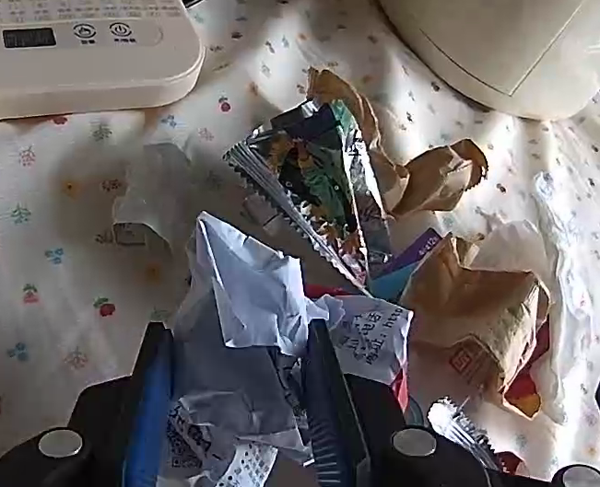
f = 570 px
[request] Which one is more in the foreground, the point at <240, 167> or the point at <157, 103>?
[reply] the point at <240, 167>
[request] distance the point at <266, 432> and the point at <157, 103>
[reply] 17.5 centimetres
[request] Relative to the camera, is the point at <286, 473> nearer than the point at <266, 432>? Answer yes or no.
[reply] no
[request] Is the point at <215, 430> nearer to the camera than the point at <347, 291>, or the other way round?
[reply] the point at <215, 430>
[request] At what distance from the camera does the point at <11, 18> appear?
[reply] 22.3 centimetres
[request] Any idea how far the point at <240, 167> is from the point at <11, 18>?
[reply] 13.7 centimetres
